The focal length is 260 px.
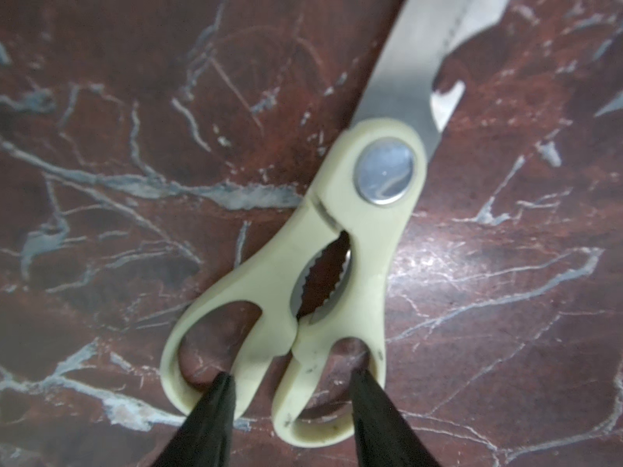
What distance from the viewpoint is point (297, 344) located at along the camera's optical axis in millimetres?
89

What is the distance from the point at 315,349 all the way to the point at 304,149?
0.200 ft

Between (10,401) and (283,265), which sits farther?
(10,401)

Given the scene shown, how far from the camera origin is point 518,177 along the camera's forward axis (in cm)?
8.2

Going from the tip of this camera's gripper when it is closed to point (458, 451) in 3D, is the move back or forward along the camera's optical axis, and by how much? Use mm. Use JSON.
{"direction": "forward", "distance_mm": 42}

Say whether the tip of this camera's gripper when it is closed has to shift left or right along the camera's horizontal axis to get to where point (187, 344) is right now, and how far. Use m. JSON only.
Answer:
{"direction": "left", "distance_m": 0.041}

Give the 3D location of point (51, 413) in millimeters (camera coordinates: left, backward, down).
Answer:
(117, -109, 76)

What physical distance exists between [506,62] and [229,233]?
87mm

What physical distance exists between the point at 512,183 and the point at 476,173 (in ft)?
0.040

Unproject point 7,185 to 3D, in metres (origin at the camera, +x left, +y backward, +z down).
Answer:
(0.090, -0.070, -0.013)

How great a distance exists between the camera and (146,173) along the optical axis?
7.3 cm

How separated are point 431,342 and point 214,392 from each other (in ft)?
0.267

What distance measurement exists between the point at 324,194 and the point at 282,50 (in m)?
0.035

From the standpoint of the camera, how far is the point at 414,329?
0.339 feet

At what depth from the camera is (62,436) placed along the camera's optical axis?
116 mm

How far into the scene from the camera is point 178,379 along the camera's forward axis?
0.102 m

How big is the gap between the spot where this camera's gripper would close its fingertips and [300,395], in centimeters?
0.7

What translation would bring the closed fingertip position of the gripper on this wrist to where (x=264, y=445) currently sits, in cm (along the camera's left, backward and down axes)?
(1.6, -3.2, 4.7)

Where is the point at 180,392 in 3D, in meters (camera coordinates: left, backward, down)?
(0.053, -0.102, 0.060)

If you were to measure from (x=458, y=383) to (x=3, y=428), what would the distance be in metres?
0.207

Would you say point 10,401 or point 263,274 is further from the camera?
point 10,401

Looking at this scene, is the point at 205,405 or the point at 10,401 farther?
the point at 10,401

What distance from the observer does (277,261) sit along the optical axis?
0.078m

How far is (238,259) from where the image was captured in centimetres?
8.6

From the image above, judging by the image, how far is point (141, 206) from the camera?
7.6cm
